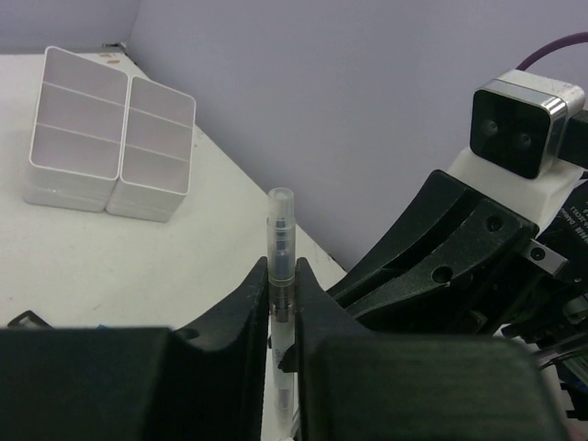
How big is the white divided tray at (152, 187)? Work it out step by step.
Actual span ≈ 19.3 cm
Opposite edges: (143, 218), (168, 88)
Span in the image = √((168 − 143)² + (218 − 88)²) = 132 px
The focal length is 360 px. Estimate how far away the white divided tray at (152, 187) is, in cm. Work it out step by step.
Depth = focal length × actual span / span in the image = 360 × 19.3 / 132 = 52.6 cm
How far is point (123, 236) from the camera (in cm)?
49.2
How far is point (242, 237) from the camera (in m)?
0.624
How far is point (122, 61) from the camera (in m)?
0.735
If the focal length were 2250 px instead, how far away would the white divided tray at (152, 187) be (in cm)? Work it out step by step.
Depth = focal length × actual span / span in the image = 2250 × 19.3 / 132 = 329.0 cm
